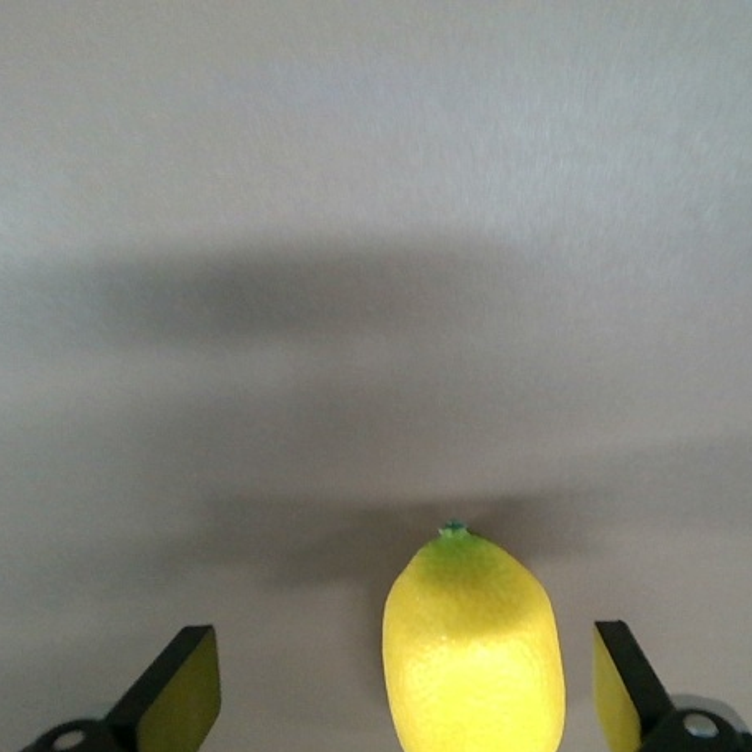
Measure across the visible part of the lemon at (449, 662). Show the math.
Physical size ~ 5.6 cm
Endpoints: (385, 673), (559, 646)
Apparent size = sqrt((559 - 385)**2 + (673 - 646)**2) = 176 px
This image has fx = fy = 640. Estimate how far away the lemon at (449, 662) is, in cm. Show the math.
Distance = focal length * physical size / apparent size = 640 * 5.6 / 176 = 20.4 cm
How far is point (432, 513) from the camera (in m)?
0.234
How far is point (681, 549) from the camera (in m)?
0.238
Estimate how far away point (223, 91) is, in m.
0.196
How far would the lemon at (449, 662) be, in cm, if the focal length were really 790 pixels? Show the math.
Distance = focal length * physical size / apparent size = 790 * 5.6 / 176 = 25.1 cm
